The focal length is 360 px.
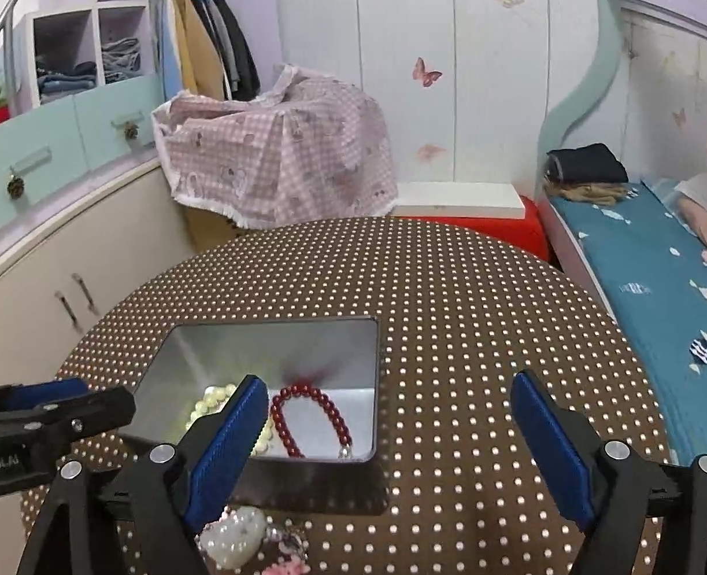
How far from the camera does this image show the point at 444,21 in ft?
3.726

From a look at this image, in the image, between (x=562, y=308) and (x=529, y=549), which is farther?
(x=562, y=308)

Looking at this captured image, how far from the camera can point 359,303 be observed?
0.335 meters

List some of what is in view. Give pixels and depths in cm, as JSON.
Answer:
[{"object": "tin", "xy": [277, 343], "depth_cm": 22.6}, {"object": "red stool", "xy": [529, 233], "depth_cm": 123.7}]

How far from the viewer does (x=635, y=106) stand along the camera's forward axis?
1.057 m

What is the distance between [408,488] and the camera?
18.2cm

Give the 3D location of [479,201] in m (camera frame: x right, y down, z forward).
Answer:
(0.492, -0.340, 1.318)

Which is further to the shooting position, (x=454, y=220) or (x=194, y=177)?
(x=454, y=220)

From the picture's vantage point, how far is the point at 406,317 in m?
0.310

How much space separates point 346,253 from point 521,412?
1.101 feet

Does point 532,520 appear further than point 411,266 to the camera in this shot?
No

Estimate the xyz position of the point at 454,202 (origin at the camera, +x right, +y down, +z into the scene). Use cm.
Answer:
(39.2, -33.7, 133.9)

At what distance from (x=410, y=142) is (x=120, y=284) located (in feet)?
4.163

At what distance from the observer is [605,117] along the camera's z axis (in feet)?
3.752

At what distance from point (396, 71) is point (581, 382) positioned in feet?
4.849

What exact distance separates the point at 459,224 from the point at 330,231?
97.0 centimetres

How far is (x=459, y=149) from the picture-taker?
4.776 ft

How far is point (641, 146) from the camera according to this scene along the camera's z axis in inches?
44.97
